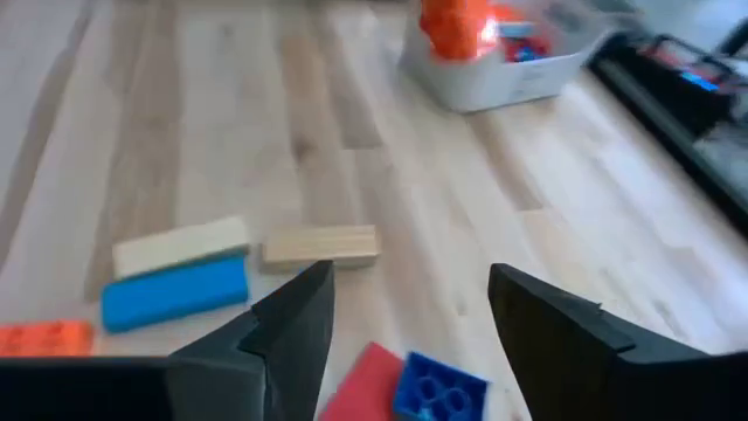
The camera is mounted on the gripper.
Estimate the distance from the fingertips to the blue bar near (175, 291). Report lengths in cm.
About 16.9 centimeters straight-line.
